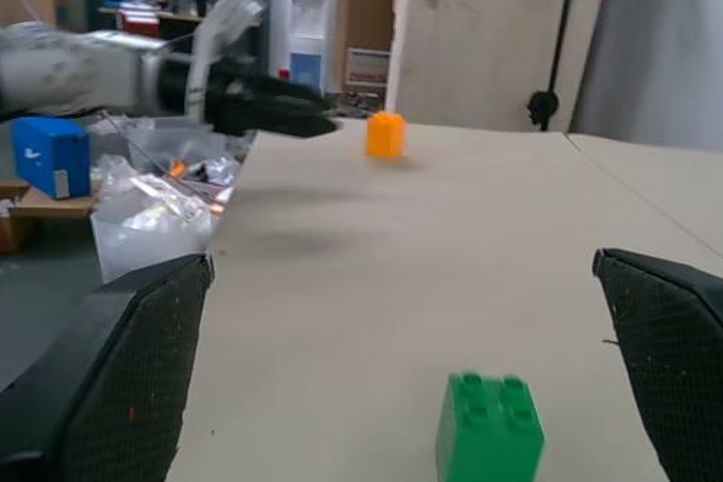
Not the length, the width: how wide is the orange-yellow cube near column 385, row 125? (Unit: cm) Something like 3.9 centimetres.
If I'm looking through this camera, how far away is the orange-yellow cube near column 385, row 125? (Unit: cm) Roughly 59.0 centimetres.
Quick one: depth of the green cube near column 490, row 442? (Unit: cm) It's 19.3 centimetres away.
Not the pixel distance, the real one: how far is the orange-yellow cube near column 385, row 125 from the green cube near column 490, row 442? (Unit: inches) My estimate is 17.2 inches.
